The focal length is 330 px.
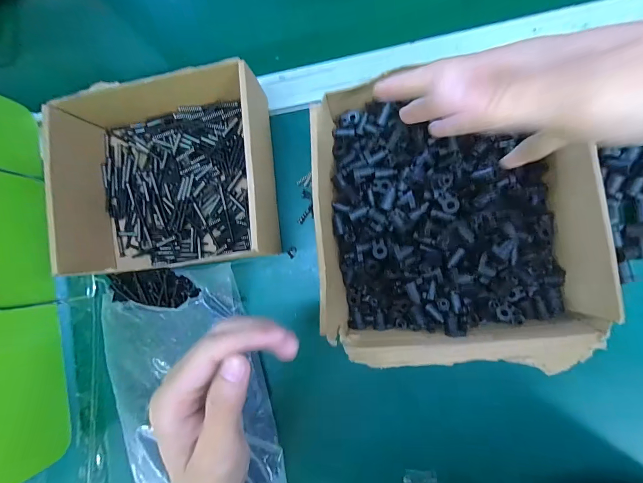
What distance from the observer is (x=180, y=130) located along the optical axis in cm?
35.7

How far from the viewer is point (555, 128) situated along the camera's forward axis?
122 millimetres

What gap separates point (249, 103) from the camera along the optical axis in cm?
29.7

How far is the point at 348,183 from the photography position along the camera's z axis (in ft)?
0.97

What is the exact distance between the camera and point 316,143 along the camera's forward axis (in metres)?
0.28

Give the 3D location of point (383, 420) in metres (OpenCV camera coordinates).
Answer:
(0.066, 0.191, 0.354)

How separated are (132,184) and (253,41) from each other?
2.440 ft

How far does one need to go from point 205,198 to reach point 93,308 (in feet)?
0.63

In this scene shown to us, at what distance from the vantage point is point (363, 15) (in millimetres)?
916

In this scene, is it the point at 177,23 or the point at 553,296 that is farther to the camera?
the point at 177,23

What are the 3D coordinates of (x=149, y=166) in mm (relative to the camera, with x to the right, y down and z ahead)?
(-192, -84, 371)

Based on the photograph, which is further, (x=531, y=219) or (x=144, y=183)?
(x=144, y=183)

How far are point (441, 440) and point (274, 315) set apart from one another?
0.696ft

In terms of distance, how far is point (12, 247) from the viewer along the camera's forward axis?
1.150 ft

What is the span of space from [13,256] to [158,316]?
0.18 metres

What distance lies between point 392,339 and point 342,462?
0.16m

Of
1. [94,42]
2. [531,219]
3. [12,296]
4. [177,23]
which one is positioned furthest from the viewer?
[177,23]

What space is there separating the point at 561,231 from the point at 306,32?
3.015ft

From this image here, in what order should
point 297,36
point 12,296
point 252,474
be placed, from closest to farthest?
point 252,474 → point 12,296 → point 297,36

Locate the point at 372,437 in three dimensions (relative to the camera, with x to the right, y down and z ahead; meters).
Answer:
(0.054, 0.207, 0.350)

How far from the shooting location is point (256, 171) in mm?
296

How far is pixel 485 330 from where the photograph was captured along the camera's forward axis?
0.914ft
